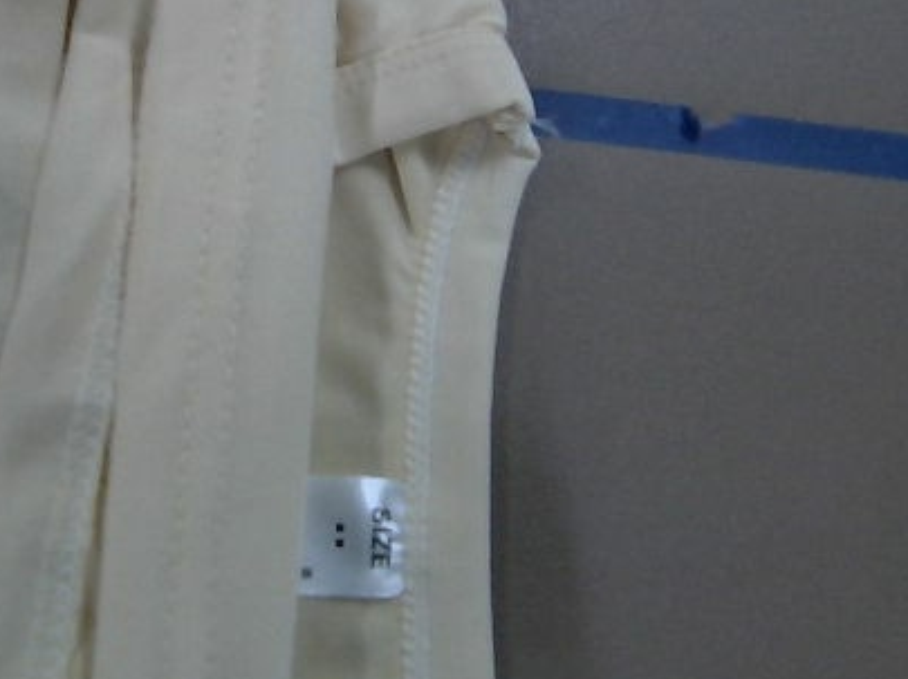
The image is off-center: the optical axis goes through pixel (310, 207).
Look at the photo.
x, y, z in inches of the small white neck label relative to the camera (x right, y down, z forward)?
(0.3, 2.1, 7.0)
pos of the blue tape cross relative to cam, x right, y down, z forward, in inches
(2.0, -0.7, 8.1)
